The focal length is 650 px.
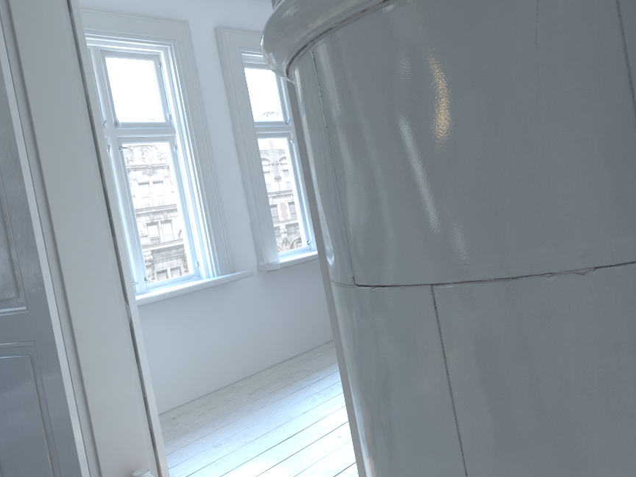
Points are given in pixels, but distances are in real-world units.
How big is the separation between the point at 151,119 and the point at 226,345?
162 cm

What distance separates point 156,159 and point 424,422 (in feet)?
12.6

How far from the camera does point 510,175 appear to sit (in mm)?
655

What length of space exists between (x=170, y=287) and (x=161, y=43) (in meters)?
1.62

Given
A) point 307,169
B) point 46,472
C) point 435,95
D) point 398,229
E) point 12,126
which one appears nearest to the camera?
point 435,95

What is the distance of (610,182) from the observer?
2.05ft

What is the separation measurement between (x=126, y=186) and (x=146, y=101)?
25.0 inches

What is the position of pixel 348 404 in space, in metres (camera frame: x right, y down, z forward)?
(0.08, 0.41, 1.60)

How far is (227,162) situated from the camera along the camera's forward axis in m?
4.71

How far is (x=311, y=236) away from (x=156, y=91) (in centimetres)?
173

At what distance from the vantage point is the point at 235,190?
4.74m

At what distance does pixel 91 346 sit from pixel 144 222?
1.79 metres

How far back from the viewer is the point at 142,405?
105 inches

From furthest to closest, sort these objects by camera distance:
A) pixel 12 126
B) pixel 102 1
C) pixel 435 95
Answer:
pixel 102 1 > pixel 12 126 > pixel 435 95

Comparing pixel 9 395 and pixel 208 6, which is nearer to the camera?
pixel 9 395

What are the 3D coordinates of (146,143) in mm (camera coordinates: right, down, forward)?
(-1134, -625, 4273)

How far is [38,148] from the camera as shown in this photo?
244cm

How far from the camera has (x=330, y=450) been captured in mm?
2906

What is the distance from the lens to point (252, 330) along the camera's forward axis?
4.71 meters

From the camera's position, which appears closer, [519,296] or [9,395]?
[519,296]

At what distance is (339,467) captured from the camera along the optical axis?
2.69 meters

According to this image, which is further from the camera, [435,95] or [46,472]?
[46,472]

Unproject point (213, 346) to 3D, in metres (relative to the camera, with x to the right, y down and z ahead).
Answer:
(-0.71, 0.73, 4.42)
